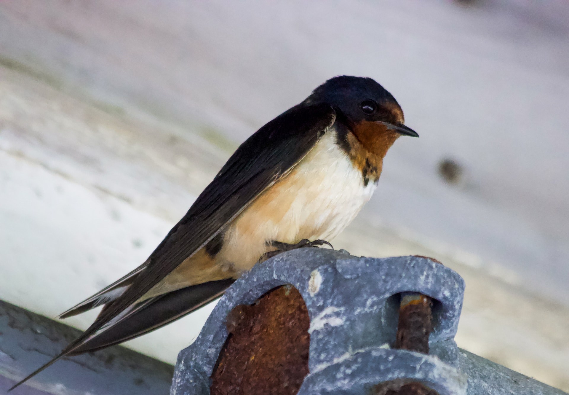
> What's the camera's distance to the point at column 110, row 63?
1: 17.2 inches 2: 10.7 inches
2: 10.7 inches
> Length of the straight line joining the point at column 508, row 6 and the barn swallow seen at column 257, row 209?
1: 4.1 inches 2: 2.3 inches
1: 4.1 inches
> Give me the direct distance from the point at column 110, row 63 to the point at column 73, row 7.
0.9 inches.
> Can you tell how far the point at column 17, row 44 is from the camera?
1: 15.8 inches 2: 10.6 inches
2: 10.6 inches
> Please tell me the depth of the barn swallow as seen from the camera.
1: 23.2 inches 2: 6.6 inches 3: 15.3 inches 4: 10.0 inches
4: 10.0 inches
